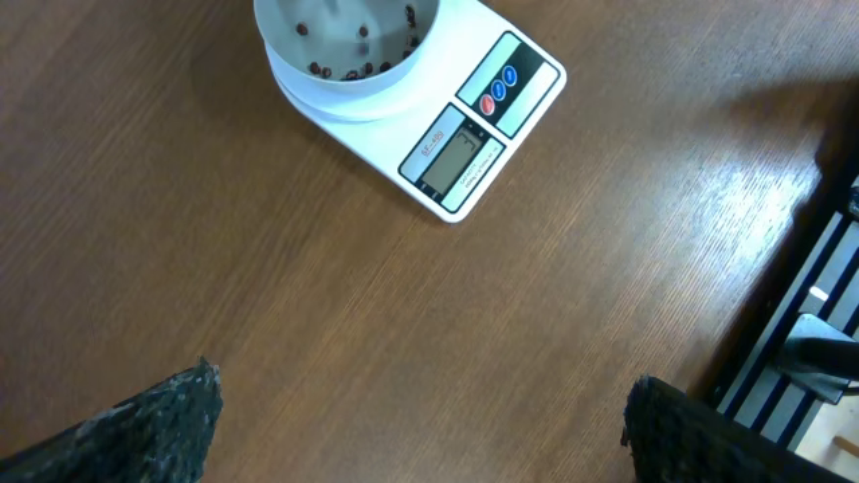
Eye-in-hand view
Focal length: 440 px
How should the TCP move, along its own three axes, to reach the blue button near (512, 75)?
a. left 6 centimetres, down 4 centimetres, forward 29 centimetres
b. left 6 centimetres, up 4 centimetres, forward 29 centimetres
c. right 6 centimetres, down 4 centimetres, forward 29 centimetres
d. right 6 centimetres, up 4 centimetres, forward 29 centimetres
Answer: d
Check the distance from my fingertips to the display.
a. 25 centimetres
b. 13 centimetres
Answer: a
